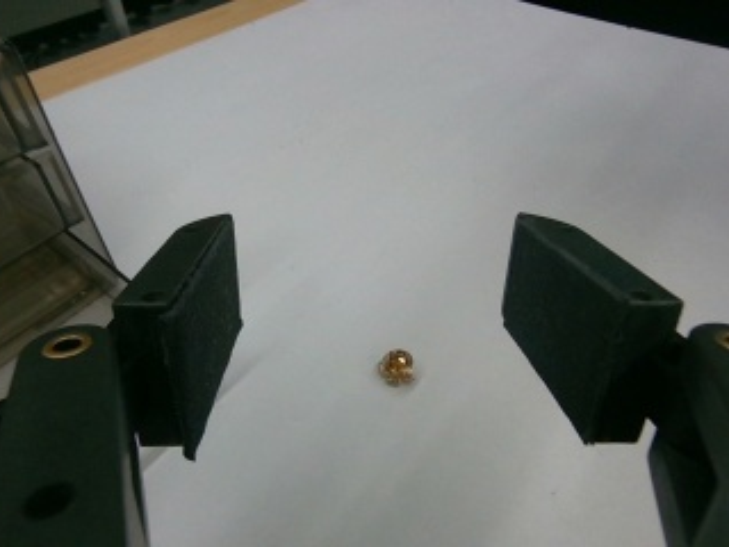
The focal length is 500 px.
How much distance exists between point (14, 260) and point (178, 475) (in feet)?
0.312

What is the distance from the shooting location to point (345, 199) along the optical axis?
260mm

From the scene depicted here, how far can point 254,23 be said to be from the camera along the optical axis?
0.430m

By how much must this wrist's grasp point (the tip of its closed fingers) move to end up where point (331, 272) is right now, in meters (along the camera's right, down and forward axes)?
(-0.019, -0.003, 0.112)

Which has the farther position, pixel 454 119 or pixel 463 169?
pixel 454 119

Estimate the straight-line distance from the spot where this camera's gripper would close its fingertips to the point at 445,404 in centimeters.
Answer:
8.6

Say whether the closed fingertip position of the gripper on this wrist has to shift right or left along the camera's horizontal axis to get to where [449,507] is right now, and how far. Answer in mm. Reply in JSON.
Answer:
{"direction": "right", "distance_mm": 22}

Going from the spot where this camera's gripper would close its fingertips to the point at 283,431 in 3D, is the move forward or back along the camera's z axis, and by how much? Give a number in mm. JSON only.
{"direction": "forward", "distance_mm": 59}

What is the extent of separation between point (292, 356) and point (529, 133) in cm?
21.2

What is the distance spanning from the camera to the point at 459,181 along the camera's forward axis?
0.900ft

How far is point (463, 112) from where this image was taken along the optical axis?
32.7 centimetres

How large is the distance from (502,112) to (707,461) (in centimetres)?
29.5

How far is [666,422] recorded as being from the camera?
7.6 cm

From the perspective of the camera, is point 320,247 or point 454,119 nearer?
point 320,247

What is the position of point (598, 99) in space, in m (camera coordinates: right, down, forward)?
(0.159, -0.119, 0.343)

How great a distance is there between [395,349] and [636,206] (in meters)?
0.159

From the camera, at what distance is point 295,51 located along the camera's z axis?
1.274 ft

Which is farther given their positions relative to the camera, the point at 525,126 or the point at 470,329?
the point at 525,126

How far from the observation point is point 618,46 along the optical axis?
407 millimetres

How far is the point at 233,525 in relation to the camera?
0.492 ft

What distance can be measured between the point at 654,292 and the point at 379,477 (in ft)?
0.370

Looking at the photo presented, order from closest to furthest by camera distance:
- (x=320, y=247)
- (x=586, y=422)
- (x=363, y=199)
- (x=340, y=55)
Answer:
(x=586, y=422) < (x=320, y=247) < (x=363, y=199) < (x=340, y=55)

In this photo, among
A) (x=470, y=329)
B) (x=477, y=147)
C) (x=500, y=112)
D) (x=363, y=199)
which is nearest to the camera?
(x=470, y=329)

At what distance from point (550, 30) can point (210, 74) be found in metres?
0.287

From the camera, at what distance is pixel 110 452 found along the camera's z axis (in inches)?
2.07

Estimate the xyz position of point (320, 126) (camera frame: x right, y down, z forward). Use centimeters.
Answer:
(-2.8, -9.3, 31.1)

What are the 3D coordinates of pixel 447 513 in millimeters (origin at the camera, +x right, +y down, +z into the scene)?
(26, 75, 154)
